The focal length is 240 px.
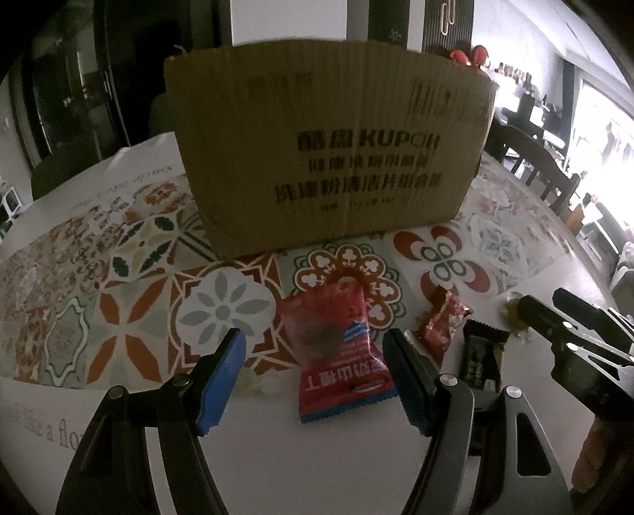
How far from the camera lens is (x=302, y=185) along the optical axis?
0.148 metres

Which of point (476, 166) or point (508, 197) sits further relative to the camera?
point (508, 197)

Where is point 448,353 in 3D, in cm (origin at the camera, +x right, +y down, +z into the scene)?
(9.0, 5.7, 13.8)

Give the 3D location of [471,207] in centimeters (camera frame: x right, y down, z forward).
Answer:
(19.1, -7.5, 24.6)

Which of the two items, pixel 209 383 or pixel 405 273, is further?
pixel 405 273

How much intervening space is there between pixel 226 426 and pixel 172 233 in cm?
18.6

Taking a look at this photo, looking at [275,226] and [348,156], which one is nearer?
[348,156]

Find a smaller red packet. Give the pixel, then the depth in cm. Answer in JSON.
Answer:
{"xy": [440, 321], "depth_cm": 13.5}

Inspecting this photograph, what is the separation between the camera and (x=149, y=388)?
120 millimetres

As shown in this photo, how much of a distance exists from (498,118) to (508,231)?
54.2 centimetres

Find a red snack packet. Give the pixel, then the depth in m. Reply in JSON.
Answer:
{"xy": [337, 353], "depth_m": 0.124}

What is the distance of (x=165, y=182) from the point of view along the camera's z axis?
28.4 cm

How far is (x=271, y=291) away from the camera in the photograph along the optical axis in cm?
17.2

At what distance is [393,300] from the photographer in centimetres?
16.6

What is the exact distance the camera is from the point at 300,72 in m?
0.092

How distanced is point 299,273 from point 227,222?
65 mm

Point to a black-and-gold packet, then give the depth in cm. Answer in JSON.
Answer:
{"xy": [482, 357], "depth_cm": 12.4}

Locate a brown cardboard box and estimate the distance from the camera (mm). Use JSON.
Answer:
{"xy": [329, 155], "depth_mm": 135}

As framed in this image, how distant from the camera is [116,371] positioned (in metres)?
0.123

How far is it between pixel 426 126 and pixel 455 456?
17.3cm

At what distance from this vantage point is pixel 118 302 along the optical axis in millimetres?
161
